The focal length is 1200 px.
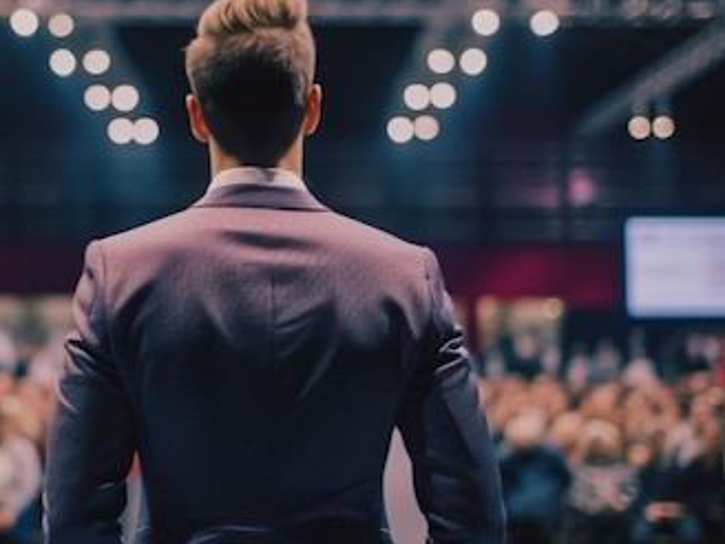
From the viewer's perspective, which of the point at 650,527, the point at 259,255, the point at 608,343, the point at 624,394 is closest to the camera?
the point at 259,255

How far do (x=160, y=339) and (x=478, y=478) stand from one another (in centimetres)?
38

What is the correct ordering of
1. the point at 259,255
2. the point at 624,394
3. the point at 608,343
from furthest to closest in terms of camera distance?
the point at 608,343
the point at 624,394
the point at 259,255

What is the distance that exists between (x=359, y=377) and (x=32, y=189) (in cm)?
1728

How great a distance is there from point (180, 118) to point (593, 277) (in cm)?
652

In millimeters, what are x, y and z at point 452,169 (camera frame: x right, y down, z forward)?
(1342, -1554, 18360)

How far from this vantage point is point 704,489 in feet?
25.1

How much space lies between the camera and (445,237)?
18.3m

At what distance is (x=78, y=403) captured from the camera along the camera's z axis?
4.22 feet

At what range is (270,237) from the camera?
1.31 m

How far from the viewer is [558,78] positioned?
18.4 metres

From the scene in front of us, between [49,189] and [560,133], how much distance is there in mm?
7767

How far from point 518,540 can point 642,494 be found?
814mm

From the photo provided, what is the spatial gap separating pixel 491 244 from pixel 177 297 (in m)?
16.4

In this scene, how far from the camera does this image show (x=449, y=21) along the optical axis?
1244 centimetres

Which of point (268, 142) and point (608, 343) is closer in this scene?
point (268, 142)

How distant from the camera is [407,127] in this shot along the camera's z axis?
16395mm

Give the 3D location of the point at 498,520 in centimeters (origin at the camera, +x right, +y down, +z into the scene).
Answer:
(15, 28, 136)

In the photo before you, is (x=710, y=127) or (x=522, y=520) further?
(x=710, y=127)

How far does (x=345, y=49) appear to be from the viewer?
18253 mm

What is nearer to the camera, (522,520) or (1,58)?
(522,520)

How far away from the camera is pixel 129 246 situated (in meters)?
1.31

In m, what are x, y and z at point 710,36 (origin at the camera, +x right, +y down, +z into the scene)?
(3.57, -2.43, 12.75)
